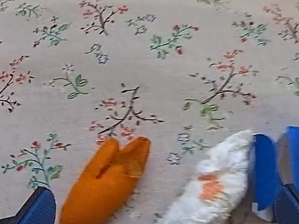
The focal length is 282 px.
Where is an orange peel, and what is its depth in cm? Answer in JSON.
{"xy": [103, 189], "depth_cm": 16.9}
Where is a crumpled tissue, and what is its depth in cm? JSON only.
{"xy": [207, 198], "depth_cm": 16.2}
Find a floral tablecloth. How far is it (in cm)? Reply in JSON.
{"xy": [89, 30], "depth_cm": 25.3}
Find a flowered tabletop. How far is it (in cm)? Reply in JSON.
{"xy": [124, 30], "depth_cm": 25.4}
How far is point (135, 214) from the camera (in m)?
0.182
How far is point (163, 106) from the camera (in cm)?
22.2
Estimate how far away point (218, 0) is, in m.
0.283
